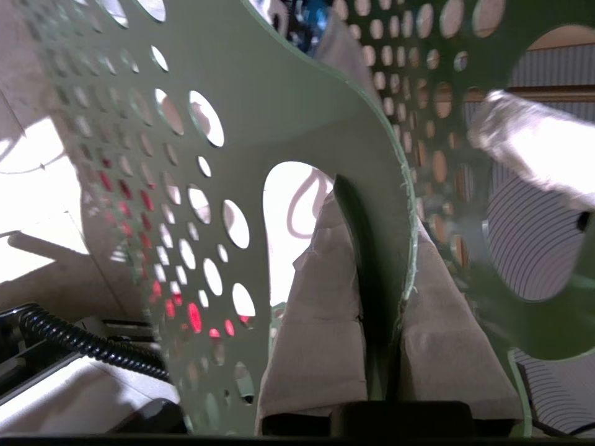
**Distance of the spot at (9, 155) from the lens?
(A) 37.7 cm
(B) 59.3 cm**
(B)

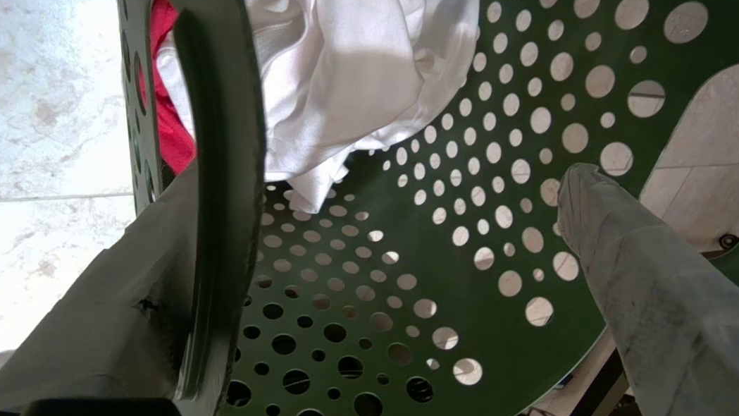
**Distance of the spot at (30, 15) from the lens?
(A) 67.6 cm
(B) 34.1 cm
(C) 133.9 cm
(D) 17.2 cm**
(B)

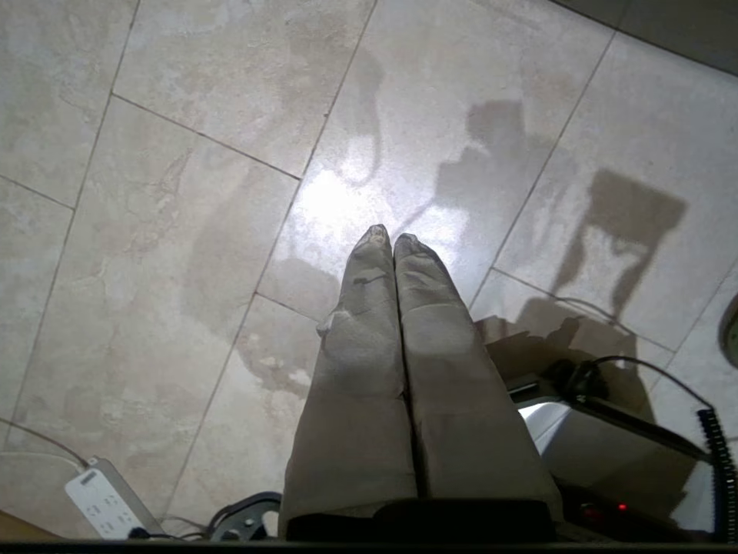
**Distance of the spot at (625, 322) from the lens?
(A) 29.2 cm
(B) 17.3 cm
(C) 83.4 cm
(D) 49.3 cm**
(C)

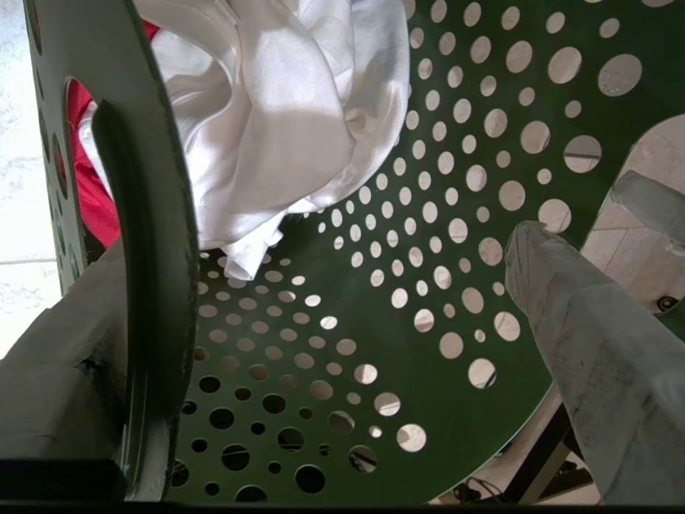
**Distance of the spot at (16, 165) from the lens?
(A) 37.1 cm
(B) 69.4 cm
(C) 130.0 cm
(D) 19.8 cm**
(A)

